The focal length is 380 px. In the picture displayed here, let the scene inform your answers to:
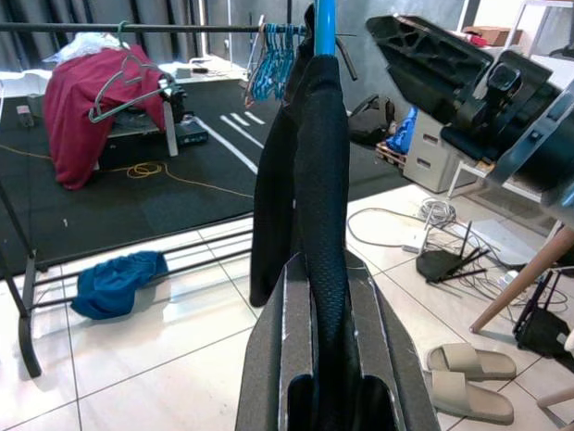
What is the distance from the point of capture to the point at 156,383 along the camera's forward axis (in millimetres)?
1070

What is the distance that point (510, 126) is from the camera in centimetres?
19.3

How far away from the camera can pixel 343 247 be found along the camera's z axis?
87 millimetres

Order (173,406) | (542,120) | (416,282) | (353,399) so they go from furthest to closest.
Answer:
(416,282) > (173,406) > (542,120) > (353,399)

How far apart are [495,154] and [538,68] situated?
4.5cm

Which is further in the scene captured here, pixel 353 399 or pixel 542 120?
pixel 542 120

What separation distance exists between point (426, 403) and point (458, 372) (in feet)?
4.096

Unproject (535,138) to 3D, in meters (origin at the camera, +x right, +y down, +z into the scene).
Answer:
(0.126, -0.039, 0.187)

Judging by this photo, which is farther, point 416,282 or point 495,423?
point 416,282

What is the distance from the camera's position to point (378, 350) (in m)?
0.067

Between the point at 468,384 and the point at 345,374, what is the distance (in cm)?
125.4

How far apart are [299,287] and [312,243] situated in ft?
0.038

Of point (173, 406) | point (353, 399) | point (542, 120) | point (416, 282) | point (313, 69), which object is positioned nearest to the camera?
point (353, 399)

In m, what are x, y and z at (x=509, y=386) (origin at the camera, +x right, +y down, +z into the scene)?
(0.679, 0.522, 1.135)

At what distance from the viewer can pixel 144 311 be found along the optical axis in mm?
1293

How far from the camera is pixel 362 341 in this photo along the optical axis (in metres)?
0.069

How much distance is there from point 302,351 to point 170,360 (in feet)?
3.923

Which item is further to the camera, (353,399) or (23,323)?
(23,323)

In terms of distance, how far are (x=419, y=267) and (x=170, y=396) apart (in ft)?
3.452

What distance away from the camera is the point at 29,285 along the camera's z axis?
3.916 feet

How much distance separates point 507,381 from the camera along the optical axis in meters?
1.150

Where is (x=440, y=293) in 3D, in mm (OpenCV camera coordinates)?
(595, 301, 1451)

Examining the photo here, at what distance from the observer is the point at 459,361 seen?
1134 millimetres
